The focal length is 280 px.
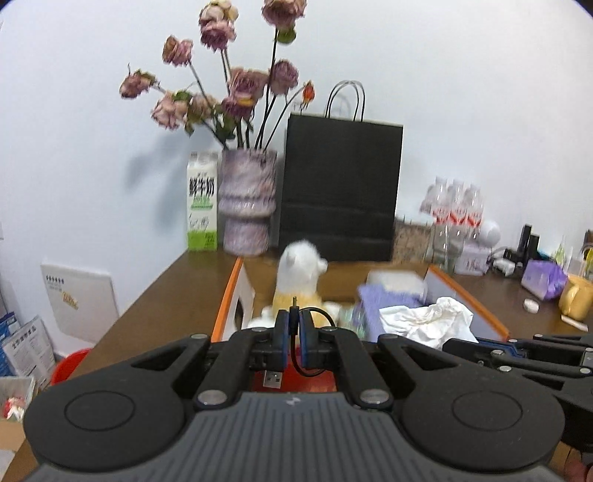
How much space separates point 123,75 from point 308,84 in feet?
1.958

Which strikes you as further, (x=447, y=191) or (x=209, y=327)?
(x=447, y=191)

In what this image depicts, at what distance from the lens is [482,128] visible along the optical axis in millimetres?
622

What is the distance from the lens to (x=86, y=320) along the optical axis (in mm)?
851

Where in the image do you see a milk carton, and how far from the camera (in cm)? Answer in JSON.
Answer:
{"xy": [202, 202], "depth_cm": 61.3}

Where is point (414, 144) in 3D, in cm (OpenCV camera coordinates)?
(31.8, -27.7, 65.2)

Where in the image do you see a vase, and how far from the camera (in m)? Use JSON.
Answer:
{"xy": [247, 208], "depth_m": 0.588}

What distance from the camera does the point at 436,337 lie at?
17.2 cm

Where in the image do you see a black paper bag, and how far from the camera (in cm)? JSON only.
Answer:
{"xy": [339, 189], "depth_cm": 58.9}

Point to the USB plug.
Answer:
(273, 378)

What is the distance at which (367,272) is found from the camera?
444 millimetres

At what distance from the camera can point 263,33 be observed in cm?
56.3

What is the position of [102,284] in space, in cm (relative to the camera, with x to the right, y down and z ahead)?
(-67.3, 12.7, 79.8)

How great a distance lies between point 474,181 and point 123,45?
1.145 meters

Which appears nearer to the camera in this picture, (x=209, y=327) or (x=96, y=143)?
(x=209, y=327)

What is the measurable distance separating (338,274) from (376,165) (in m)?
0.272

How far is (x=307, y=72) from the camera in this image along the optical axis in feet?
1.971

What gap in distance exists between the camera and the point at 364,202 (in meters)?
0.591

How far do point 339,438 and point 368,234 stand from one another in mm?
593

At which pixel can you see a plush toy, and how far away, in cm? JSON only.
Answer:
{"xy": [298, 273], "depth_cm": 33.3}

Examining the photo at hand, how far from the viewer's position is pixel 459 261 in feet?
2.002

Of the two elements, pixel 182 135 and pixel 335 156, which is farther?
pixel 182 135

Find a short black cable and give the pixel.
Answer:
[295, 323]
